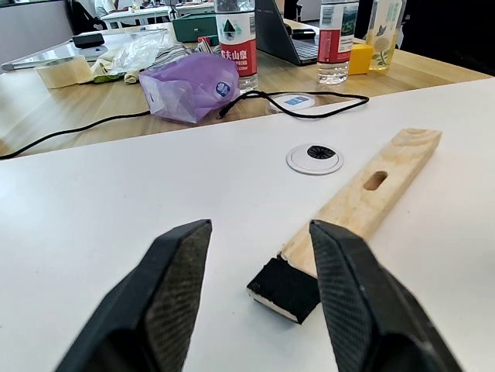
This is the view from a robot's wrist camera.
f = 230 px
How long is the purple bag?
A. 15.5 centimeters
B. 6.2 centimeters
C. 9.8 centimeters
A
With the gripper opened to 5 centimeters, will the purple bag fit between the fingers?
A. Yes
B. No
B
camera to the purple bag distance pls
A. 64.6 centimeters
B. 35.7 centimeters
B
